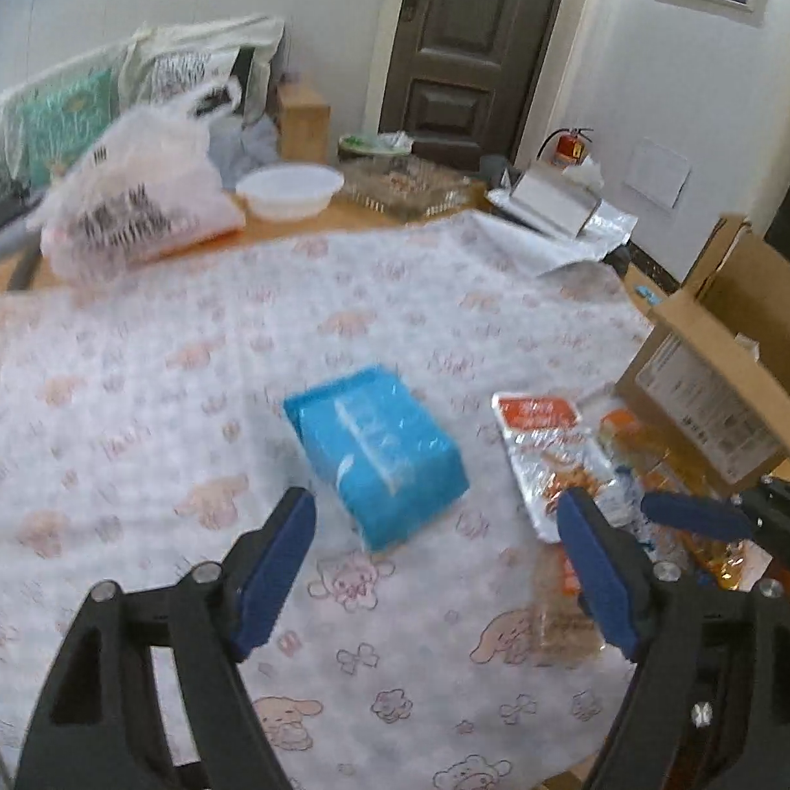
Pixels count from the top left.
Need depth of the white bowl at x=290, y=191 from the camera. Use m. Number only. 0.445
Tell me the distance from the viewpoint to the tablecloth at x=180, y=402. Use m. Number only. 0.240
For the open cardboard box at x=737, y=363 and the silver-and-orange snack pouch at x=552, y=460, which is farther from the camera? silver-and-orange snack pouch
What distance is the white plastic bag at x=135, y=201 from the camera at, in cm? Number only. 25.8
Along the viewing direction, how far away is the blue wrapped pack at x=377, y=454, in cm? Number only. 20.3
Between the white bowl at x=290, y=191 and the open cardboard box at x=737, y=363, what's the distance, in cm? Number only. 51.2
